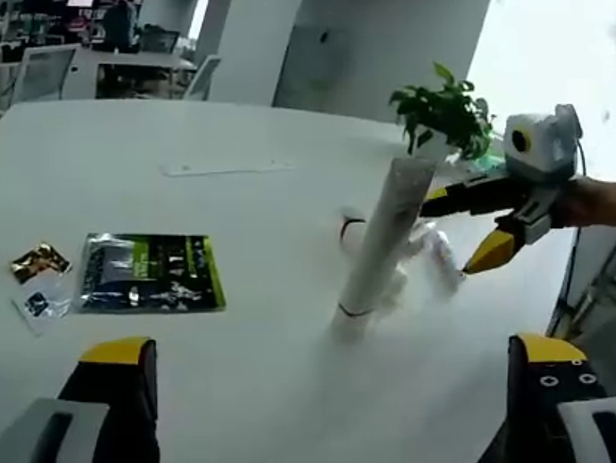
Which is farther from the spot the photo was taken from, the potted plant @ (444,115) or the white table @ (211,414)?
The potted plant is the more distant one.
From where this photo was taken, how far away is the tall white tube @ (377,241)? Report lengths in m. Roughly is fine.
Looks like 0.25 m.
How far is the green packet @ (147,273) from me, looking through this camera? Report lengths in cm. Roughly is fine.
About 30 cm from the camera.
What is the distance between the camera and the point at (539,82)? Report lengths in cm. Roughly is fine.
176 cm.
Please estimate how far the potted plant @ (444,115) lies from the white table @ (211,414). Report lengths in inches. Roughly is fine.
Best guess: 41 in.
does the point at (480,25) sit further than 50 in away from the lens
Yes.
